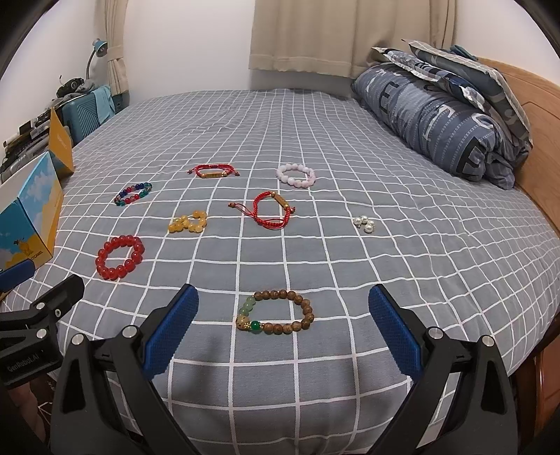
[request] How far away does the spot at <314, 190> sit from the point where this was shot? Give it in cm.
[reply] 34.4 cm.
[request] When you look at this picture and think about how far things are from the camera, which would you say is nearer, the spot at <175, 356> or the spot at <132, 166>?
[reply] The spot at <175, 356>.
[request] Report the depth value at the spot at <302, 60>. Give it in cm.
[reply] 83.8 cm.
